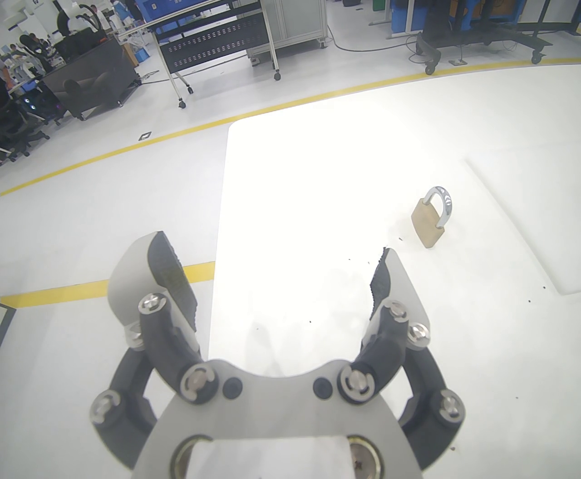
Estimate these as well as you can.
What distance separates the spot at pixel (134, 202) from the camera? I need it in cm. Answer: Its depth is about 149.2 centimetres.
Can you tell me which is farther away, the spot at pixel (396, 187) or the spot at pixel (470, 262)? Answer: The spot at pixel (396, 187) sits farther back.
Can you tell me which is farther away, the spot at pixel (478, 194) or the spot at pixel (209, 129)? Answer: The spot at pixel (209, 129) is further.
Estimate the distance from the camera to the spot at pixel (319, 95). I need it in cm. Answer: I'd estimate 184.9 centimetres.
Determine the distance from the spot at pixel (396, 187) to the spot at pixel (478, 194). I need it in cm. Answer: Around 9.5 centimetres.
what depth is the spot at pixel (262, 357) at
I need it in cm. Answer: Somewhere near 20.6 centimetres.
